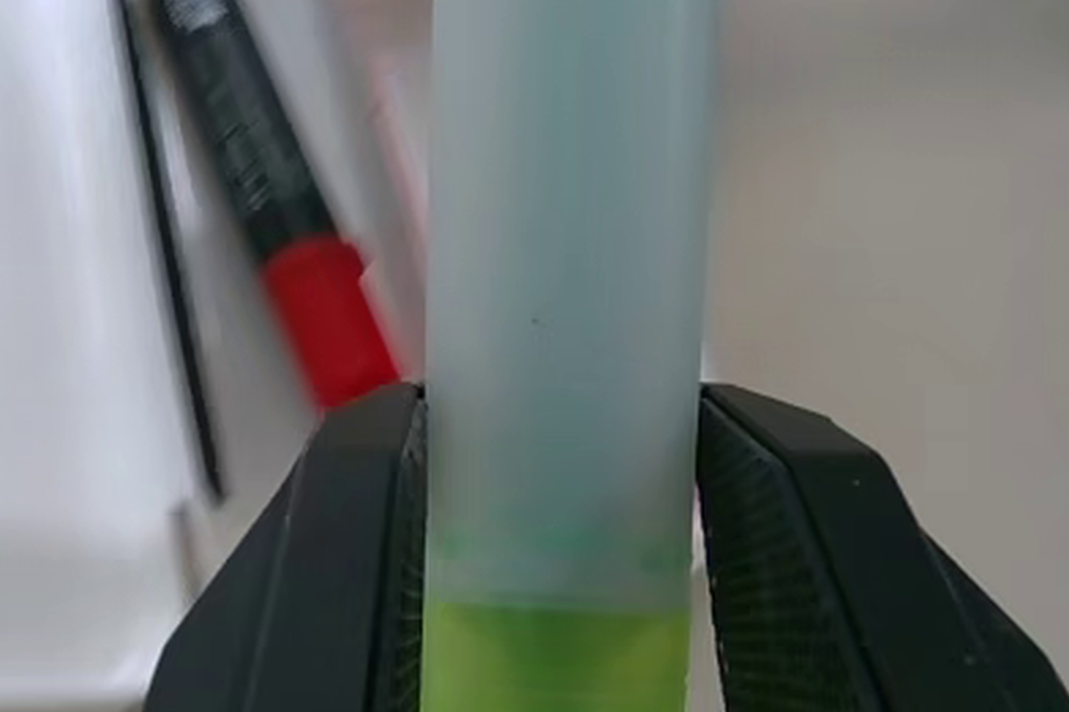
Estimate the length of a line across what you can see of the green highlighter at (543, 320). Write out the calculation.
Actual size ≈ 2.5 cm
Edges: (428, 318), (700, 324)
Size in the image = √((700 − 428)² + (324 − 318)²) = 272 px
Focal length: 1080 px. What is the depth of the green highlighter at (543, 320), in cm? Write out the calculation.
Depth = focal length × actual size / size in the image = 1080 × 2.5 / 272 = 9.9 cm
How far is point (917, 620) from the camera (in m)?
0.065
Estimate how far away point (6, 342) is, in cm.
16.3
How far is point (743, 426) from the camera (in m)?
0.092
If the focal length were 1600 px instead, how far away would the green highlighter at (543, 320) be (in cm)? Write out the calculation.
Depth = focal length × actual size / size in the image = 1600 × 2.5 / 272 = 14.7 cm
